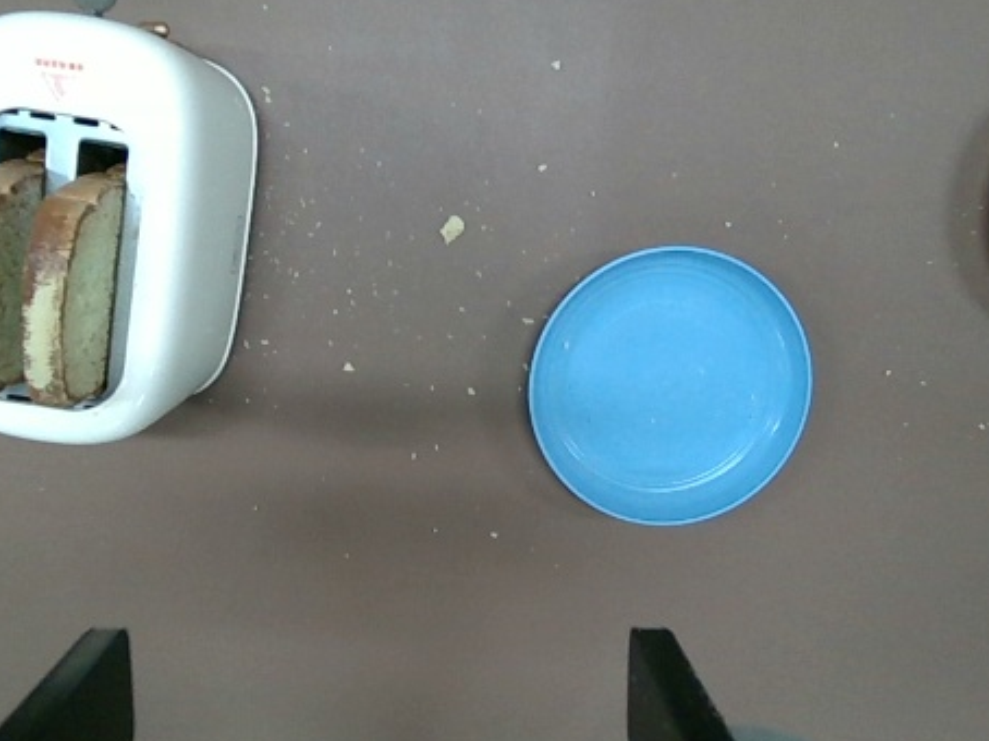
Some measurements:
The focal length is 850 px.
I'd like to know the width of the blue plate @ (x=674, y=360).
198 millimeters
